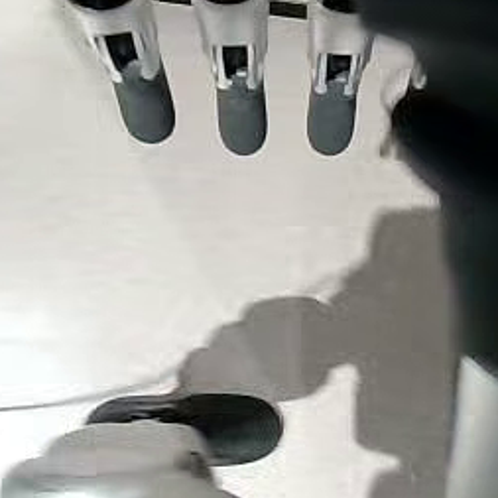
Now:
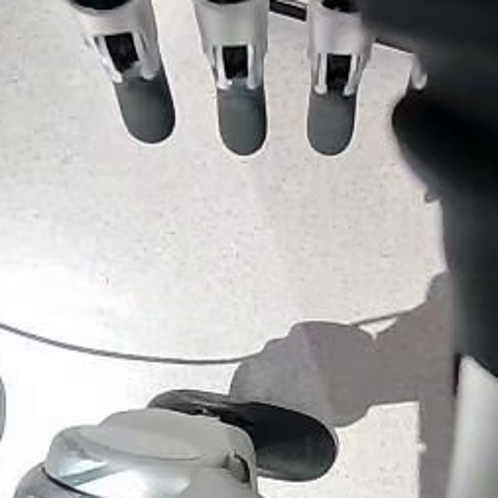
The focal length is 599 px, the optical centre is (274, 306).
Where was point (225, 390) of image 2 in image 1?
[169, 388]
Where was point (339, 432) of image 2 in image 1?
[285, 408]
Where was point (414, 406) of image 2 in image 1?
[354, 368]
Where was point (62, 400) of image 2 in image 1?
out of view
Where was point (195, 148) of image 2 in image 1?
[83, 157]
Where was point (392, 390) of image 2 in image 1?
[331, 357]
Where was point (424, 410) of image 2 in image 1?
[364, 370]
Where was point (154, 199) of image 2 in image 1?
[51, 217]
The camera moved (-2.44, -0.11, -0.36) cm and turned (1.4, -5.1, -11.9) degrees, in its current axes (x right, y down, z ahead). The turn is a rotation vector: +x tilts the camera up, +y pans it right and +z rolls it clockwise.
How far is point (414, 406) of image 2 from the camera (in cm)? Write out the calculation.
Same point in image 1: (354, 368)
Lens distortion: small
Without the rotation = (354, 368) rotated by (-1.4, 5.1, 11.9) degrees = (393, 405)
Disparity in x = 393 - 414 = -21 px
Pixels from centre = 393 - 274 = 119 px
Depth = (focal length * move right - pixels from centre * move ahead) / disparity = (599 * (-2.44) - 119 * (-0.36)) / (-21) = (-1461.56 - (-42.84)) / (-21) = -1418.72 / (-21) = 67.6 cm
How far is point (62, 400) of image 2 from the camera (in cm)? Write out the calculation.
Same point in image 1: out of view, so can't triangulate
Depth by eye: about 64.6 cm
